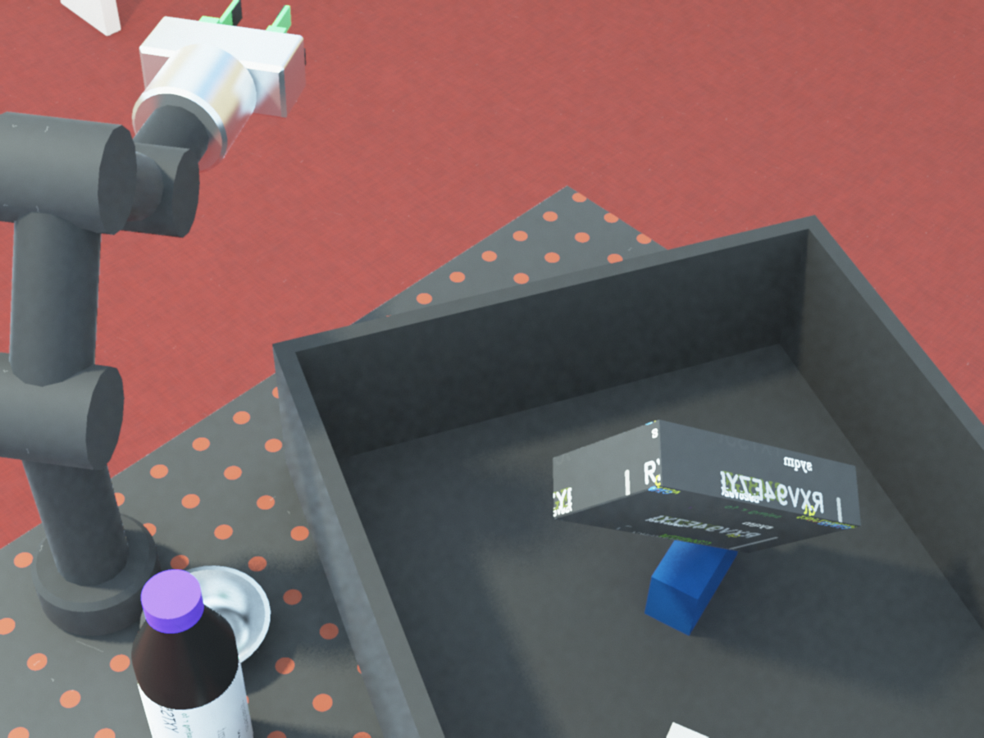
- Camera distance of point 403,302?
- 1118 mm
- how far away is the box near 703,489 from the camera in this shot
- 777 mm
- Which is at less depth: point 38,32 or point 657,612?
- Point 657,612
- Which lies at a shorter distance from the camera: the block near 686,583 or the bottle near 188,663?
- The bottle
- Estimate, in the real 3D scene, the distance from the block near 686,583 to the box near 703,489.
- 132 mm
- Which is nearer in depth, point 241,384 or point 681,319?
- Point 681,319
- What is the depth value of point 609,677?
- 888 mm
